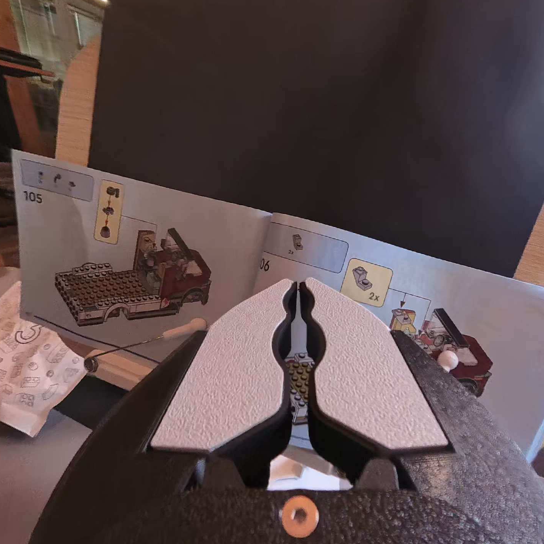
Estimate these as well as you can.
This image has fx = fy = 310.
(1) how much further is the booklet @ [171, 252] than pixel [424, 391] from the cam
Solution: With pixel [424, 391] set to zero depth, the booklet @ [171, 252] sits at 146 mm.
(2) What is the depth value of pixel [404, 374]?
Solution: The distance between the camera and pixel [404, 374] comes out to 75 mm.
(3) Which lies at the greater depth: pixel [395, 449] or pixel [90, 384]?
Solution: Of the pair pixel [395, 449] and pixel [90, 384], the one farther out is pixel [90, 384].
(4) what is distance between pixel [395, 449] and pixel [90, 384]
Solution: Pixel [90, 384] lies at a distance from pixel [395, 449] of about 454 mm.
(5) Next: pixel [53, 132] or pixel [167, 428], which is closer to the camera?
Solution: In the depth comparison of pixel [53, 132] and pixel [167, 428], the closer one is pixel [167, 428].
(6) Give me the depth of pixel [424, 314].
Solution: In this image, the depth of pixel [424, 314] is roughly 162 mm.
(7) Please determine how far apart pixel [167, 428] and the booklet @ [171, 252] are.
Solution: The distance from pixel [167, 428] to the booklet @ [171, 252] is 161 mm.
